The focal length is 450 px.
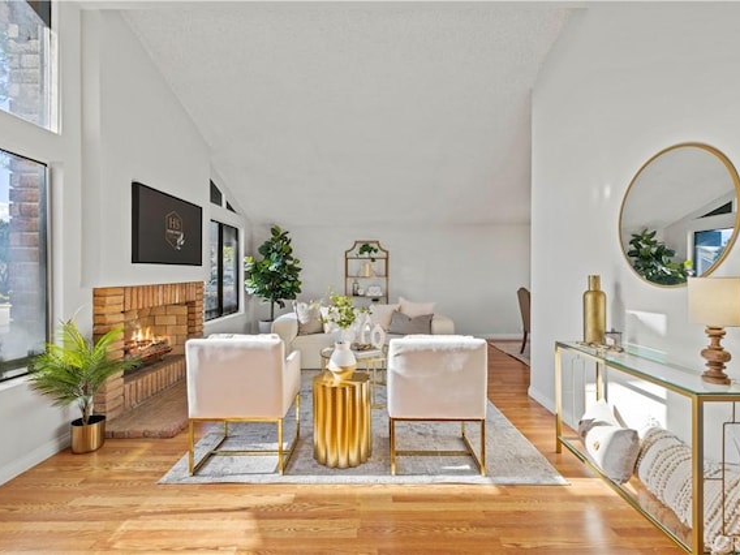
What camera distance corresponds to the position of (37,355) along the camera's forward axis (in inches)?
119

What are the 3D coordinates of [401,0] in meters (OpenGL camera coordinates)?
(0.23, 1.96, -3.18)

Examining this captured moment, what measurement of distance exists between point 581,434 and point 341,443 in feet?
4.93

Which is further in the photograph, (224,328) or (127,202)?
(224,328)

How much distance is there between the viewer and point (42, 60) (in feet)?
10.1

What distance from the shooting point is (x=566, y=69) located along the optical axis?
3.79 metres

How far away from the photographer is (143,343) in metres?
4.43

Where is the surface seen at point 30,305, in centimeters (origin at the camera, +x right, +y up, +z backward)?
(-224, -19, -297)

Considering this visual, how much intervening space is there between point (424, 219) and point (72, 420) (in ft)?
19.5

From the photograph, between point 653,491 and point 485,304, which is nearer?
point 653,491

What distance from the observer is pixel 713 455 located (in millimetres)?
2195

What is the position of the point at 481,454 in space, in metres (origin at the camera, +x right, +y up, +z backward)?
(0.69, -1.09, -2.76)

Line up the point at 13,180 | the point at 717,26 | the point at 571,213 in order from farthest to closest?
1. the point at 571,213
2. the point at 13,180
3. the point at 717,26

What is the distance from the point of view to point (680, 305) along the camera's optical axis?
2.47m

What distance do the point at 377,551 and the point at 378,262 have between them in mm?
6435

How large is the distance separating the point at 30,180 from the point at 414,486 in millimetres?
3158

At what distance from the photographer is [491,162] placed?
19.2ft

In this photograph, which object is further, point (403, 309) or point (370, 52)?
point (403, 309)

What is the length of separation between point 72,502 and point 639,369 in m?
3.08

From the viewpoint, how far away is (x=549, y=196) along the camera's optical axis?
4.10 meters

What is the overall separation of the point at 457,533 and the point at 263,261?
5.93 m

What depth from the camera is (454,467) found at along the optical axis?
2.87 m

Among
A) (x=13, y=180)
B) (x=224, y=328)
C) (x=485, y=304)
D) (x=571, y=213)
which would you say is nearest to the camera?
(x=13, y=180)
